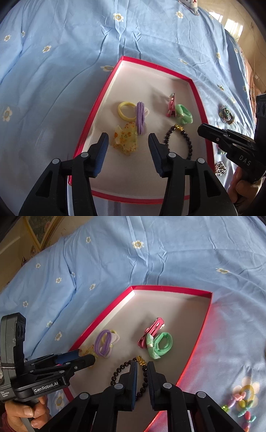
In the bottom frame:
What's the depth to pixel <133, 357>? Measure in inches. Digits only. 6.8
Which is farther from the spot the photo was taken from, pixel <164, 325> or pixel <206, 351>? pixel <164, 325>
Estimate how far from the lens pixel <125, 328> is. Measure in inches. Digits only. 9.0
From where this photo was taken, how far away is pixel <53, 386>? Measure in inches. Digits only. 3.5
